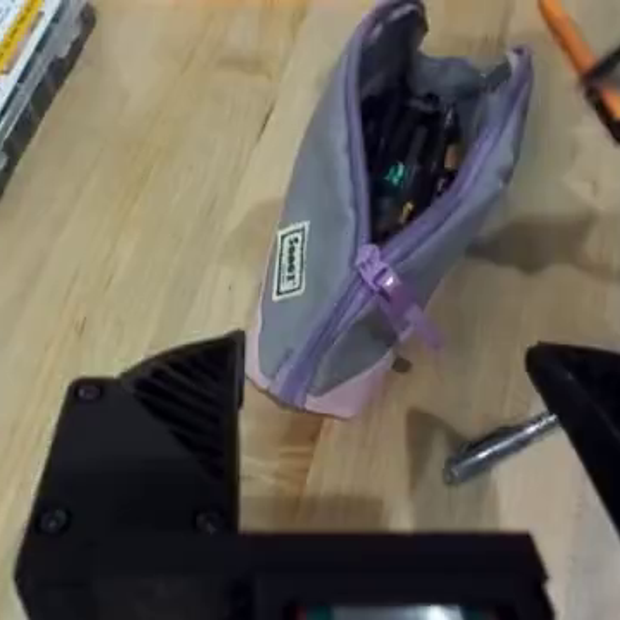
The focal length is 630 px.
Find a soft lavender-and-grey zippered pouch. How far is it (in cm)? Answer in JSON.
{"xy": [348, 285], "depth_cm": 27.8}
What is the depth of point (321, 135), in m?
0.314
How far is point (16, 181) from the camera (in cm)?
39.8
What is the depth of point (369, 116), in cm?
37.5
